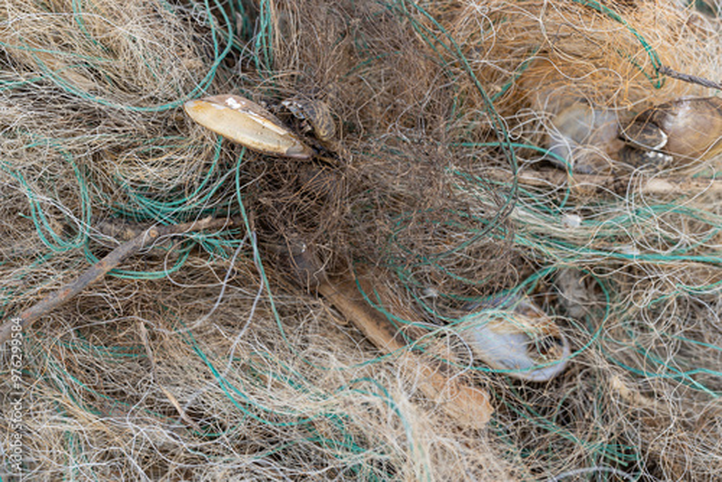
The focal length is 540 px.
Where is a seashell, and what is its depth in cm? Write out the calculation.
Pixel: (247, 126)
Edge pixels: (188, 101), (312, 153)
Apparent span = √((312 − 188)² + (153 − 101)²) = 134 px
Physical span ≈ 8.0 cm
Distance = focal length × physical span ÷ apparent span = 540 × 8.0 ÷ 134 = 32.2 cm
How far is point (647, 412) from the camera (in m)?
0.416
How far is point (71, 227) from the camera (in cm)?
38.4
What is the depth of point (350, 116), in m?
0.394
